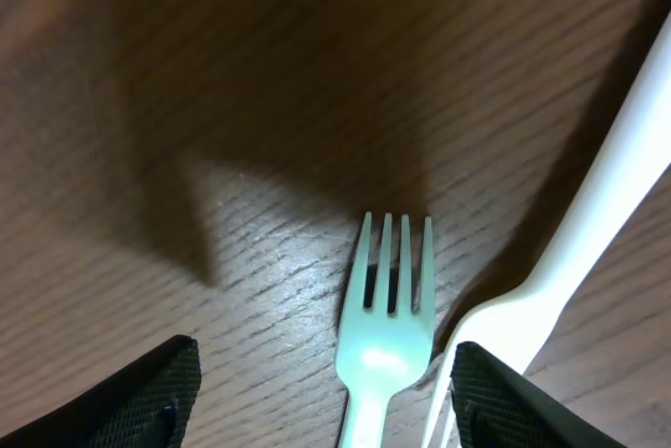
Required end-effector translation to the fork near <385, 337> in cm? 1.6 cm right / 0.2 cm up / 0.9 cm forward
